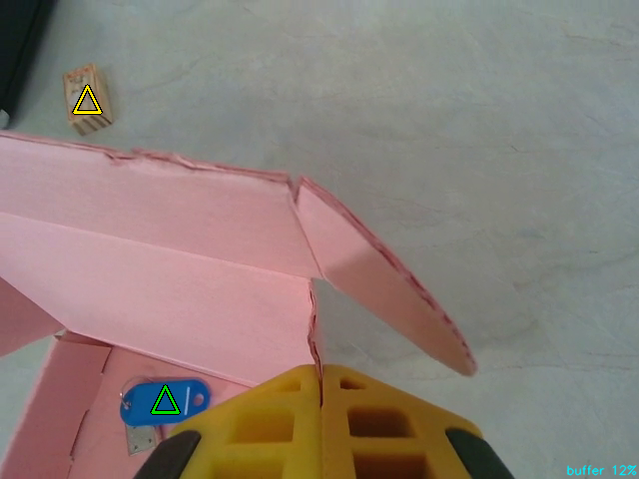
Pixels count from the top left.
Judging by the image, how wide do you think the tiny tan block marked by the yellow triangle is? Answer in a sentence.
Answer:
The span of the tiny tan block marked by the yellow triangle from edge to edge is 32 mm.
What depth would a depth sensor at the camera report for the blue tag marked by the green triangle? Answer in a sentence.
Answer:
The blue tag marked by the green triangle is at a depth of 214 mm.
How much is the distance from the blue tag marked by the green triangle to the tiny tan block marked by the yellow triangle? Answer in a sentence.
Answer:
A string stretched from the blue tag marked by the green triangle to the tiny tan block marked by the yellow triangle would measure 242 mm.
